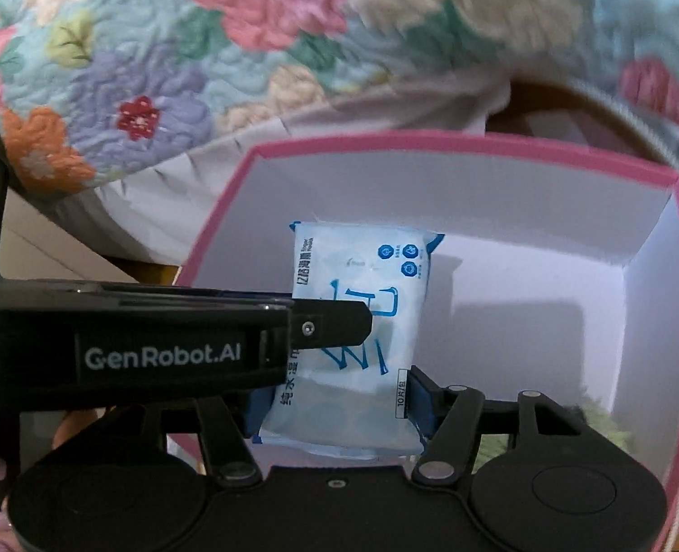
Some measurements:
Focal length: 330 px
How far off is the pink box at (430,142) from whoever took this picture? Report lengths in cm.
17.7 cm
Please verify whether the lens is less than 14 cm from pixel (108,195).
no
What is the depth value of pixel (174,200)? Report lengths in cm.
32.0 cm
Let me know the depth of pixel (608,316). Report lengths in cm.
17.9 cm
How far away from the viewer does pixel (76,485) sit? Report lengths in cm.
3.8 cm
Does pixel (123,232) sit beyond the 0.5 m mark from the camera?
no
